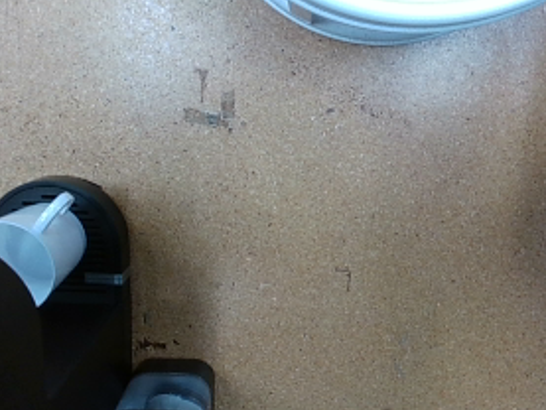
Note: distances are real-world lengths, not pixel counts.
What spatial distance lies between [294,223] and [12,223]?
23.3cm

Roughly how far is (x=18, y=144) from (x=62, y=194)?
0.254 feet

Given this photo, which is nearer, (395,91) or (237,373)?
(395,91)

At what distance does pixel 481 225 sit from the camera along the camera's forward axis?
542 mm

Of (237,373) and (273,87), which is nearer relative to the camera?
(273,87)

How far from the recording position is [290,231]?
0.550 meters

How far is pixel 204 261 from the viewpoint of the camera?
558 mm

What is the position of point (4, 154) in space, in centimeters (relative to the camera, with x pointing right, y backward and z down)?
(-23.8, -54.3, -4.5)

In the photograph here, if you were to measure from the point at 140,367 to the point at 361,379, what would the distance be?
0.691 feet

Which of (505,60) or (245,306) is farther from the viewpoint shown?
(245,306)

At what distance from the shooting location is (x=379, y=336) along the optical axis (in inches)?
22.40

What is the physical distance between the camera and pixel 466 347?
56.8 centimetres

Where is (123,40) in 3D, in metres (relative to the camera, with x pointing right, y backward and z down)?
(-0.127, -0.519, -0.140)

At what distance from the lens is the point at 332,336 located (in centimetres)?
57.1

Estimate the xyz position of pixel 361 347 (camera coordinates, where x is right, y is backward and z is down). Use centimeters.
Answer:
(8.4, -57.2, 13.6)

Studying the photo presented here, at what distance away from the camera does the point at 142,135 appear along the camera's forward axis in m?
0.535

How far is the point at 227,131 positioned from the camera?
53.2 centimetres

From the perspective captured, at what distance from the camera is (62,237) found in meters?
0.488

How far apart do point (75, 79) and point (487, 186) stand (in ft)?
1.221

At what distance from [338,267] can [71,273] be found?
9.35 inches

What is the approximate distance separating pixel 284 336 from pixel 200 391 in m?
0.092
